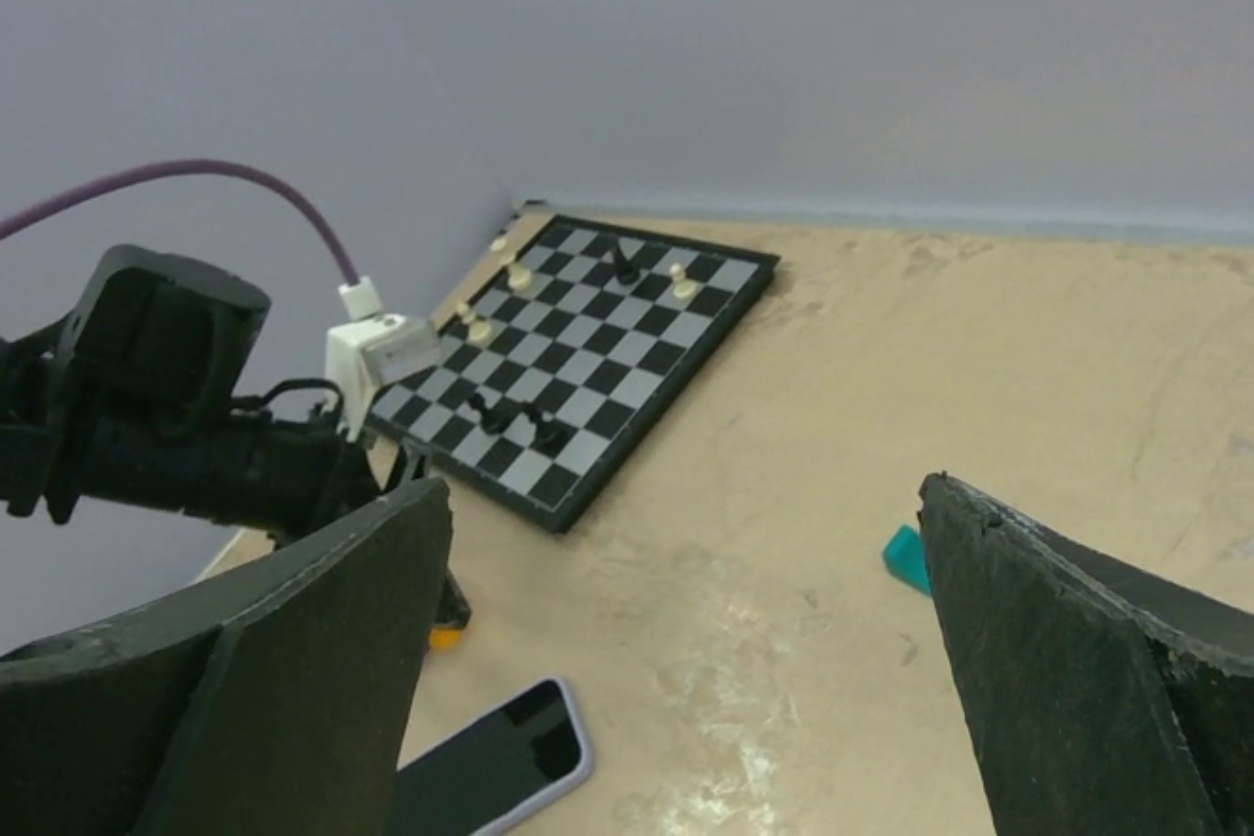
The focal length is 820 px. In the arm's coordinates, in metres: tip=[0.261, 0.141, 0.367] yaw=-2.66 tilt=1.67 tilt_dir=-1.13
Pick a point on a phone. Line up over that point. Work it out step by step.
Phone: at (513, 761)
Spot straight below the gripper: below the image
Error right in the image ≈ -0.238 m
Error up in the image ≈ 0.145 m
Image right, in the arm's axes = (cos(yaw), sin(yaw)) = (cos(-2.66), sin(-2.66)) = (-0.886, -0.463)
Image up, in the arm's axes = (-sin(yaw), cos(yaw)) = (0.463, -0.886)
Move = error right * image right + error up * image up = -0.238 * (-0.886, -0.463) + 0.145 * (0.463, -0.886) = (0.278, -0.018) m
New position = tip + move = (0.261, 0.141) + (0.278, -0.018) = (0.539, 0.123) m
Distance to move = sqrt(0.278^2 + (-0.018)^2) = 0.279 m
Already lined up (within 0.02 m)? 0.279 >= 0.02, so no
